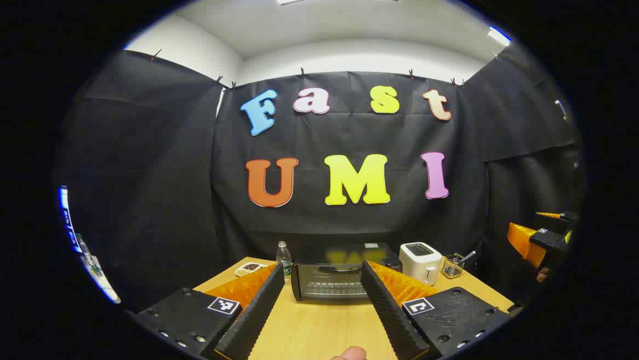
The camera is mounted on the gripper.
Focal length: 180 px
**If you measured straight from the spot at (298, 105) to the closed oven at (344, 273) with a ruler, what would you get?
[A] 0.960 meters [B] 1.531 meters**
A

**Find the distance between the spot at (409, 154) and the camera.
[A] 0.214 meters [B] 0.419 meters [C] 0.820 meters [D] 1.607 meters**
C

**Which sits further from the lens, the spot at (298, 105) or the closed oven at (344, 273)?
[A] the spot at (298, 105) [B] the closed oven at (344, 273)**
A

